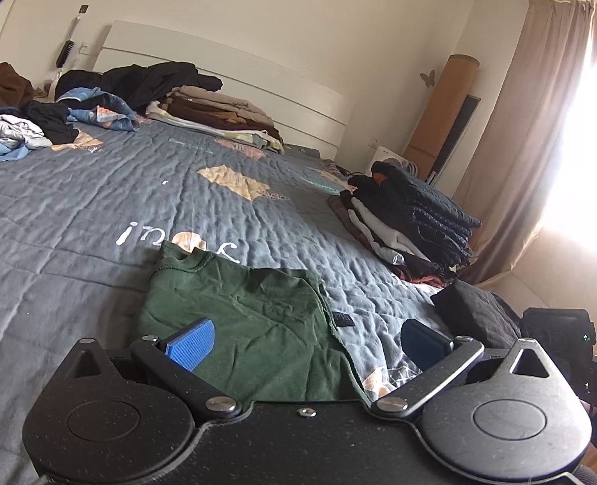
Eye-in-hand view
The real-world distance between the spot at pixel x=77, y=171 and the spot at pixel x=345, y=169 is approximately 178.3 cm.
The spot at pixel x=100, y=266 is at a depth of 30.3 cm.
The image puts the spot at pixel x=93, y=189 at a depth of 43.8 cm.
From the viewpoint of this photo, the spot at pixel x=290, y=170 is 121.7 cm away.
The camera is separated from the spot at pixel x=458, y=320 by 50.9 cm.
